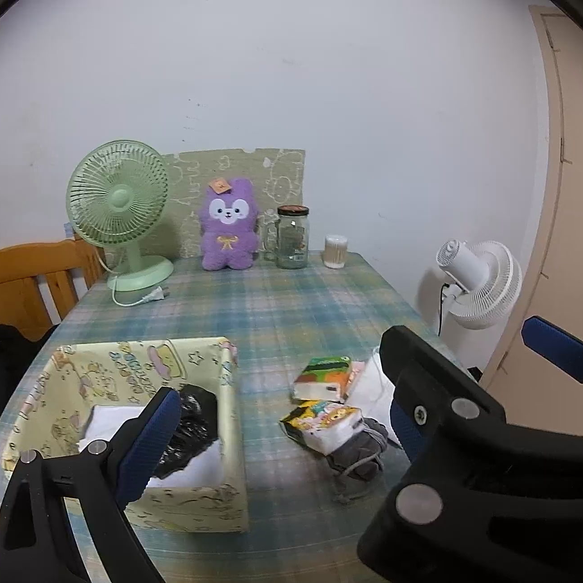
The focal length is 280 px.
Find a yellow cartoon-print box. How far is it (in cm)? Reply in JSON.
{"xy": [137, 359], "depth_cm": 24.3}
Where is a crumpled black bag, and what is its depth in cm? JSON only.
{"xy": [191, 426], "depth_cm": 23.5}
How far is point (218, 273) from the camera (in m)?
0.614
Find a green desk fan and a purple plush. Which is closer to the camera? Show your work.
Green desk fan: at (119, 211), depth ≈ 41.7 cm
Purple plush: at (229, 233), depth ≈ 59.0 cm
Compare the depths: 41.7 < 59.0
Closer to the camera: green desk fan
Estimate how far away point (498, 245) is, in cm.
62.5
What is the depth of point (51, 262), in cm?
58.5
